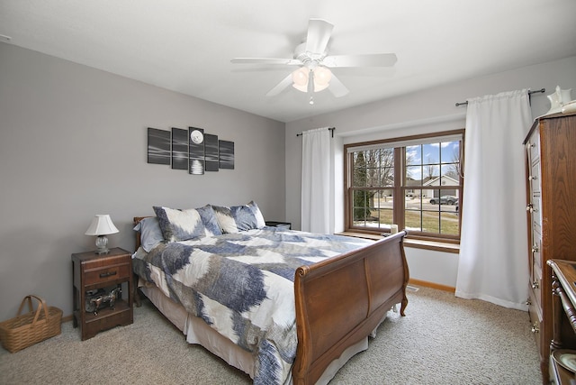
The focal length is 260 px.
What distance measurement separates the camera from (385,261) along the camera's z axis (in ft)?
7.65

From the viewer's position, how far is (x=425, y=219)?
3.78 meters

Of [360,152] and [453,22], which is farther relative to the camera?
[360,152]

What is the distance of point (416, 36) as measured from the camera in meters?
2.20

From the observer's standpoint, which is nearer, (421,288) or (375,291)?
(375,291)

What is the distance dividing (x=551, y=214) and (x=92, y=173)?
154 inches

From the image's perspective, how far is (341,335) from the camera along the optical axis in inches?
67.2

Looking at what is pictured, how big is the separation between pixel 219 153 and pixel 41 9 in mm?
2256

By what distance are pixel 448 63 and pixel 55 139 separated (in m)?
3.95

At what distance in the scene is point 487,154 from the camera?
2908mm

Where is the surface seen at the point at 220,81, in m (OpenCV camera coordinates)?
(-0.80, -1.31, 3.10)

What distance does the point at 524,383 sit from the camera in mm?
1713

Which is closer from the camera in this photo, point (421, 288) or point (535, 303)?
point (535, 303)

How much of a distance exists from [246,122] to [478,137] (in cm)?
316

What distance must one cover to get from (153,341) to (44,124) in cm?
223

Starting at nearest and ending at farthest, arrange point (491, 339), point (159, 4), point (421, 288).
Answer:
point (159, 4) < point (491, 339) < point (421, 288)

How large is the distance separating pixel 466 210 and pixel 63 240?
430 cm

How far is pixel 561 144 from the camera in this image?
5.51 feet

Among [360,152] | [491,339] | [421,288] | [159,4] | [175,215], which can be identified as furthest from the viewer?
[360,152]

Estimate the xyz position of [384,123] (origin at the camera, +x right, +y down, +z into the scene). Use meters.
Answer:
(1.37, -0.98, 3.72)

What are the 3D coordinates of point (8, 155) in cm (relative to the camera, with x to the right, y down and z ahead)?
(-244, -32, 229)

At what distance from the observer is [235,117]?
410 centimetres

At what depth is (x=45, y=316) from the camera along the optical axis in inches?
88.6
